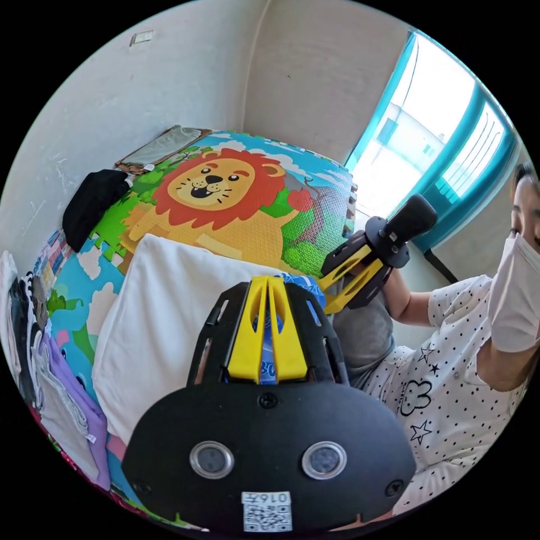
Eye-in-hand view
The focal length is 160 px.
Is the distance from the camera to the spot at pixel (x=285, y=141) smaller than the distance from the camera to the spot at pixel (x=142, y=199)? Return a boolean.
False

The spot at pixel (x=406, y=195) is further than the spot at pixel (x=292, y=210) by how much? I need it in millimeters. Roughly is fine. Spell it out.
One thousand one hundred four millimetres

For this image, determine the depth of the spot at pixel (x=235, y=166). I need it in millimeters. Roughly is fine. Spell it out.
Five hundred thirty-five millimetres

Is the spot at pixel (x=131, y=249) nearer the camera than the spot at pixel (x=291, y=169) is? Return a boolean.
True

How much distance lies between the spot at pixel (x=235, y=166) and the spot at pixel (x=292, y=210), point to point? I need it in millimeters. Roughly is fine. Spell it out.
Three hundred twenty-one millimetres

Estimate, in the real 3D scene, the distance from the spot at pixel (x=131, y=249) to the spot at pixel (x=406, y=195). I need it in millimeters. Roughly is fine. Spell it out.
Two thousand seven hundred seventy-six millimetres

